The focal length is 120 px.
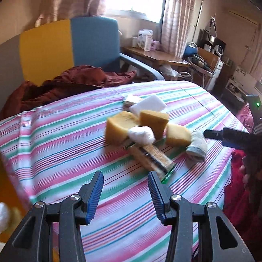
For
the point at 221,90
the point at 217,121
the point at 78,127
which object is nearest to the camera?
the point at 78,127

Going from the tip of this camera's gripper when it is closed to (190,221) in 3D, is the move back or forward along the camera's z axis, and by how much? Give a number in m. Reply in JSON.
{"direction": "back", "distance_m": 0.077}

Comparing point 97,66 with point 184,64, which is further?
point 184,64

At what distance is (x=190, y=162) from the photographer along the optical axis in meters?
0.271

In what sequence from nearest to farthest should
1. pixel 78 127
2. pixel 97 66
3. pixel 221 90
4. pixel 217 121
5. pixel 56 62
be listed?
pixel 78 127 → pixel 217 121 → pixel 56 62 → pixel 97 66 → pixel 221 90

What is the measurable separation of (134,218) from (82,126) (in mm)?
244

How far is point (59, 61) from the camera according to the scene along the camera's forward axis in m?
0.652

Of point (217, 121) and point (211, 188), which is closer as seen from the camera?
point (211, 188)

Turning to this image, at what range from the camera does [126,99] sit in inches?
15.14

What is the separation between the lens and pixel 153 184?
0.320 ft

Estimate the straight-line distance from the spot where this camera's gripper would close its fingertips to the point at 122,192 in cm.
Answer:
10.2

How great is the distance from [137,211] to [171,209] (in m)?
0.145

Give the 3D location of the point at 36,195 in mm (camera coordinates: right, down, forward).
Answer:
(-186, 123, 168)

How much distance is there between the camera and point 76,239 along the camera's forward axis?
3.8 cm

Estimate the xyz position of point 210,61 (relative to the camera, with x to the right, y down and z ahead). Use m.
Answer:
(1.332, -1.192, 1.513)

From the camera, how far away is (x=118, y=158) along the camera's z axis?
0.836ft

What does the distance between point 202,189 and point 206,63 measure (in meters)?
1.908

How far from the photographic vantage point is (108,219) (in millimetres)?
166

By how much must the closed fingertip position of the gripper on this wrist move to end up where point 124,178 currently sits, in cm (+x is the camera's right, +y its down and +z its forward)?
(-0.6, 4.6, 9.9)

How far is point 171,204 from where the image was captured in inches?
2.81

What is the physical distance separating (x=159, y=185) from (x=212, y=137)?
176 mm

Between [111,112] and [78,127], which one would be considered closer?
[78,127]

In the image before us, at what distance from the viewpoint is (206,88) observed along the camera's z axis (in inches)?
72.42

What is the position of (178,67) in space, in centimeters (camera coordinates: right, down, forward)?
(52.7, -71.2, 118.3)

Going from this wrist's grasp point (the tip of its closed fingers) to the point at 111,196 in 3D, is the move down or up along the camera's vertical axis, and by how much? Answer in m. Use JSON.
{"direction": "down", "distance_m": 0.071}

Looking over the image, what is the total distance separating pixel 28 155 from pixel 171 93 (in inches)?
21.74

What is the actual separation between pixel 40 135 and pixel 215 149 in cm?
50.2
